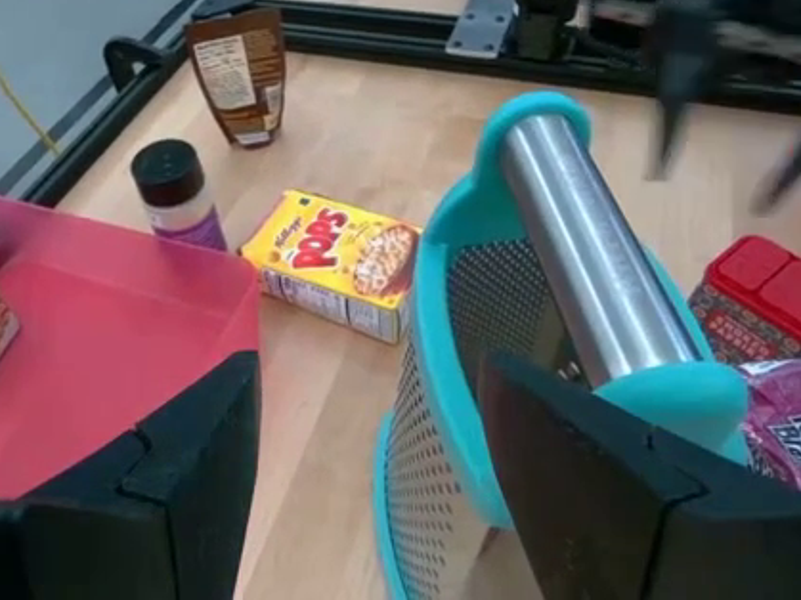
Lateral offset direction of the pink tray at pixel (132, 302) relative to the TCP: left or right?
left

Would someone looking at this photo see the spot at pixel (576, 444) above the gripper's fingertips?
nope

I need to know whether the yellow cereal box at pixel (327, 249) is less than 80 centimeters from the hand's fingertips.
yep

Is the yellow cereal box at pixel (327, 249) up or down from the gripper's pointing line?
down

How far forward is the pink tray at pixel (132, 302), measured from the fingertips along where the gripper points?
~33.1 centimeters

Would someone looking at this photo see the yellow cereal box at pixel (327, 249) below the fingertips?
nope

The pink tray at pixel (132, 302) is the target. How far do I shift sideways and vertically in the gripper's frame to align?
left by 14.4 centimeters and down by 13.2 centimeters

